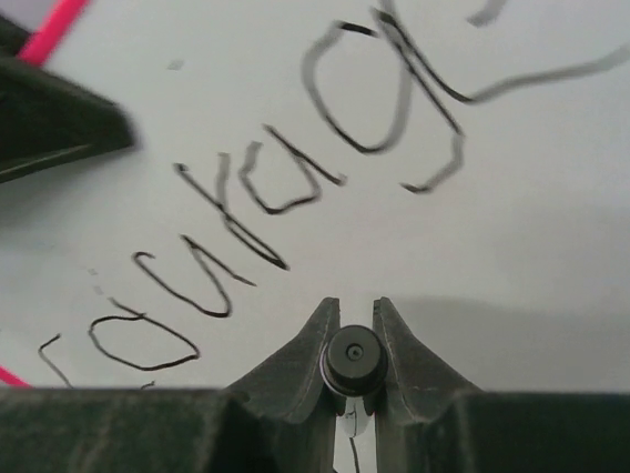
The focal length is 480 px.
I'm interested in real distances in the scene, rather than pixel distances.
### Kindly provide the distance between the spot at pixel column 103, row 288 and the spot at pixel column 292, row 88.
Roughly 10.6 cm

### The spot at pixel column 292, row 88 is how far from the camera?
Roughly 14.8 cm

### How much further away from here is the spot at pixel column 3, row 260 than the spot at pixel column 348, row 369?
Roughly 9.4 cm

### Camera-to-spot at pixel column 349, row 221 range?
Roughly 16.4 cm

